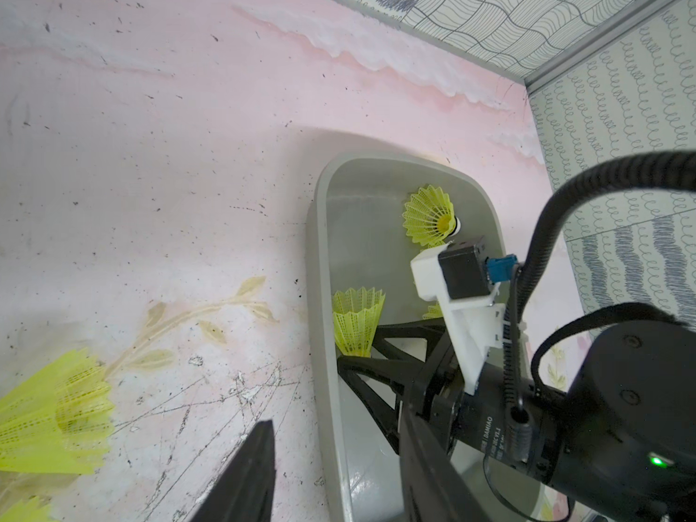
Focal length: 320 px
Suppose you drive the end effector forward by 38 centimeters. Would you still come up short of the neon-yellow plastic shuttlecock seen at (430, 222)?
No.
Q: lateral offset of the neon-yellow plastic shuttlecock seen at (430, 222) from the end effector's fingertips. (Unit: cm) Reply in plain English.
Roughly 11.0 centimeters to the right.
